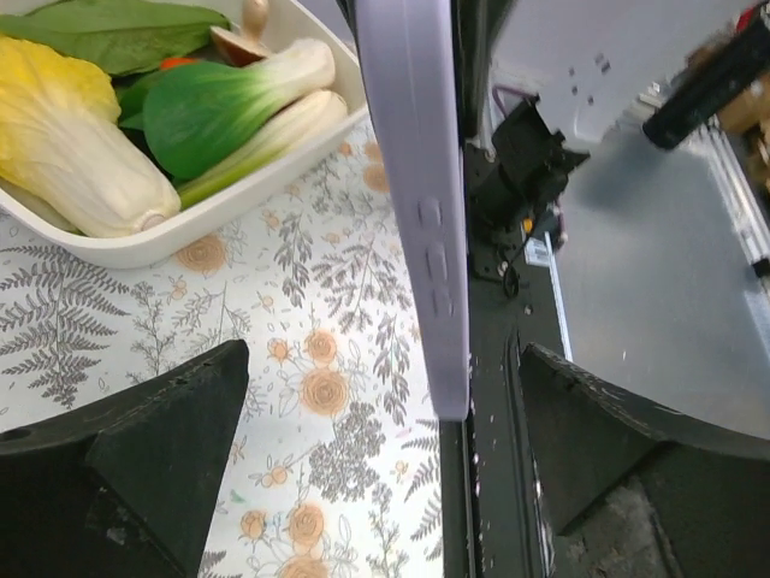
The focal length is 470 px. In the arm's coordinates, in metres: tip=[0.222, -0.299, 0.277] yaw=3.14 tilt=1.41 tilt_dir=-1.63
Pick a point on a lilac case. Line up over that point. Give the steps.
Lilac case: at (404, 35)
Spot straight below the gripper: (280, 480)
Error right in the picture ≈ -0.029 m (measured in the arm's xy plane; from this camera angle, the point appears right of the landing spot)
Error up in the picture ≈ -0.001 m
Picture right, in the arm's axes = (cos(yaw), sin(yaw)) = (cos(3.14), sin(3.14)) = (-1.000, 0.002)
Picture up, in the arm's axes = (-sin(yaw), cos(yaw)) = (-0.002, -1.000)
Move = error right × picture right + error up × picture up = -0.029 × (-1.000, 0.002) + (-0.001) × (-0.002, -1.000) = (0.029, 0.001) m
New position = tip + move = (0.222, -0.299) + (0.029, 0.001) = (0.251, -0.298) m
Length of the move = √(0.029² + 0.001²) = 0.029 m
Lined up to begin with (within 0.02 m)? 0.029 ≥ 0.02, so no
